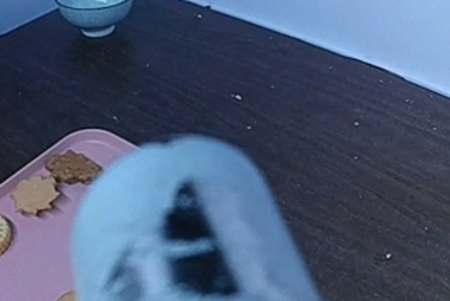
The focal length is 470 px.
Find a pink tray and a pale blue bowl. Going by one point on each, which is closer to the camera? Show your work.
Pink tray: at (9, 294), depth ≈ 31.9 cm
Pale blue bowl: at (101, 10), depth ≈ 59.9 cm
Depths: 31.9 < 59.9
Closer: pink tray
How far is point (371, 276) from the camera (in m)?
0.344
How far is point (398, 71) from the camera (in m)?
0.613
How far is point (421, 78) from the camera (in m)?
0.591
